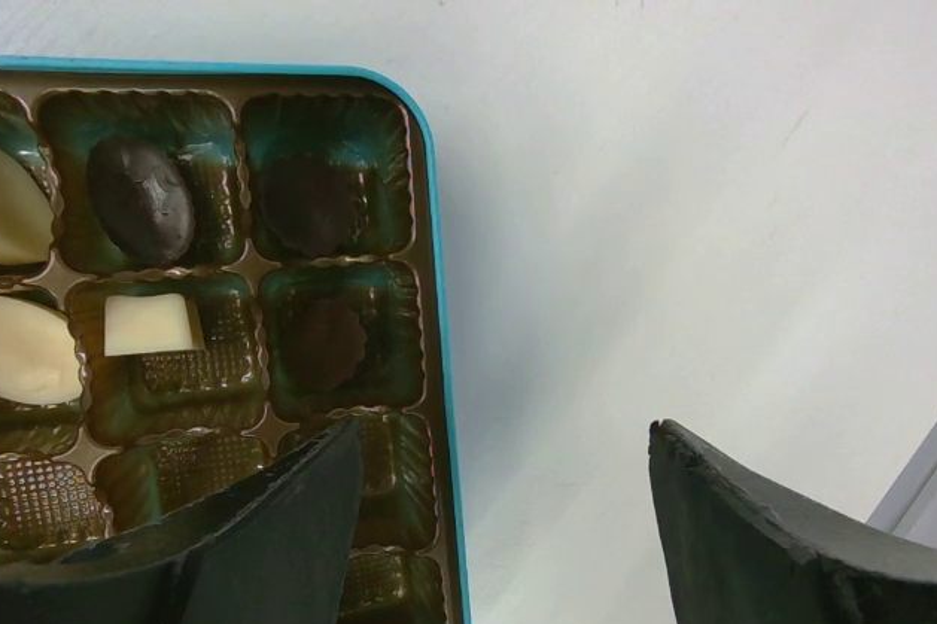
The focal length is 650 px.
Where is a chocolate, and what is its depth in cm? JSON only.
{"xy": [139, 192], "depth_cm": 16.9}
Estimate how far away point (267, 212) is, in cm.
17.7
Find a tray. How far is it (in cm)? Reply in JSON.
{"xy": [20, 480], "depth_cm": 18.1}
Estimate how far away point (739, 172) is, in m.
0.268
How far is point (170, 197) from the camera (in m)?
0.173
